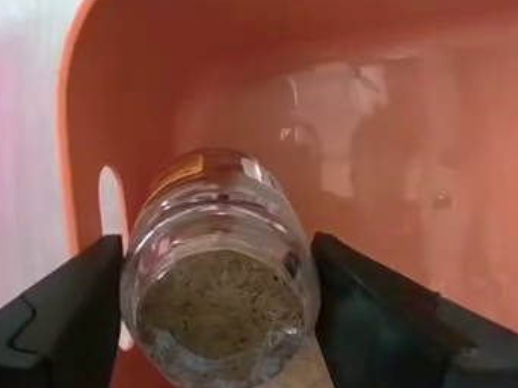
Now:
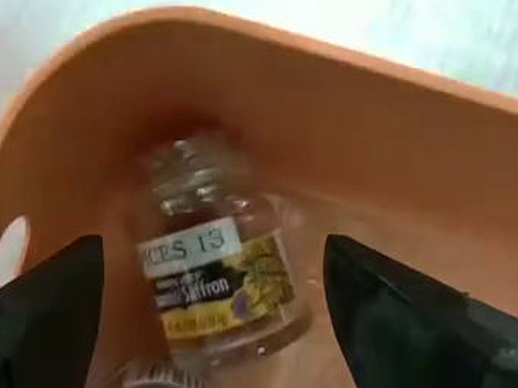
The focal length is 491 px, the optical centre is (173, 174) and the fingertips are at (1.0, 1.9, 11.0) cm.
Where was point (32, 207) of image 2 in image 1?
[110, 154]
